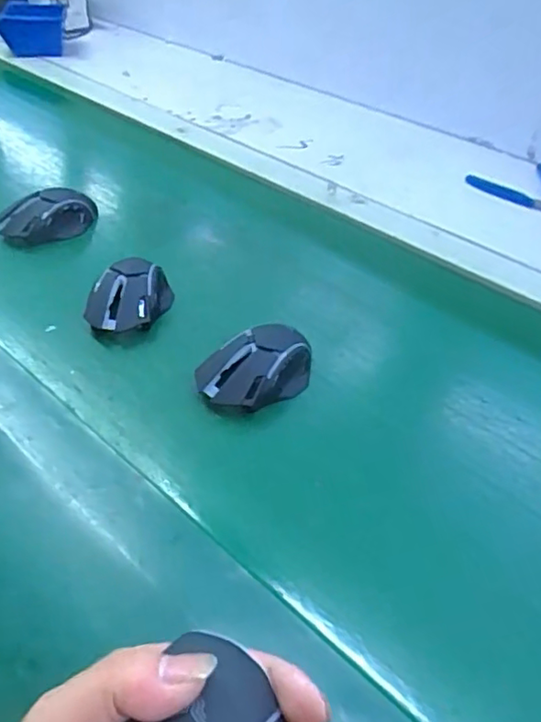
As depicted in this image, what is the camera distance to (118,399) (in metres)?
0.497

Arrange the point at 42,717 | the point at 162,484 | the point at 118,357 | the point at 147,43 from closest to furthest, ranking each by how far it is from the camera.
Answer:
1. the point at 42,717
2. the point at 162,484
3. the point at 118,357
4. the point at 147,43

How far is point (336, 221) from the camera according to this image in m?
0.710

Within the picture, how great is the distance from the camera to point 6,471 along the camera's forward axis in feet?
1.409

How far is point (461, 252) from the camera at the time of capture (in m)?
0.677

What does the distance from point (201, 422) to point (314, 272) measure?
228mm

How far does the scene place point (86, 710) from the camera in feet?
0.618

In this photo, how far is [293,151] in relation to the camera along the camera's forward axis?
2.796 feet

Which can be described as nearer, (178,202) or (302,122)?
(178,202)

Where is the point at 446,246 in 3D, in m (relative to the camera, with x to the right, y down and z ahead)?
(0.190, -0.123, 0.686)

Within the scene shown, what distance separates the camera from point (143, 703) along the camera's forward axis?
187 millimetres

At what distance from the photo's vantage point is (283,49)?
4.355ft

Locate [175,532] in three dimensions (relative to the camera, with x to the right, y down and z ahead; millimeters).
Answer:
(-65, 117, 400)

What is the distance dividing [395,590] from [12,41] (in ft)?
3.680

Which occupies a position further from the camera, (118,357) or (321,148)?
(321,148)

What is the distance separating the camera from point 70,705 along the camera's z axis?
189 mm

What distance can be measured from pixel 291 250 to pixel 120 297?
0.200m

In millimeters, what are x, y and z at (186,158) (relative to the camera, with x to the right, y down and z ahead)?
(-113, -268, 823)

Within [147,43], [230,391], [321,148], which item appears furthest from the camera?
[147,43]

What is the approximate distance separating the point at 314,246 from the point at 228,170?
8.03 inches

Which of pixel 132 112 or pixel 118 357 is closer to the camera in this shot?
pixel 118 357

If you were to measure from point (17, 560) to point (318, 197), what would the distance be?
538 mm

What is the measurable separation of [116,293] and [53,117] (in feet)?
1.735
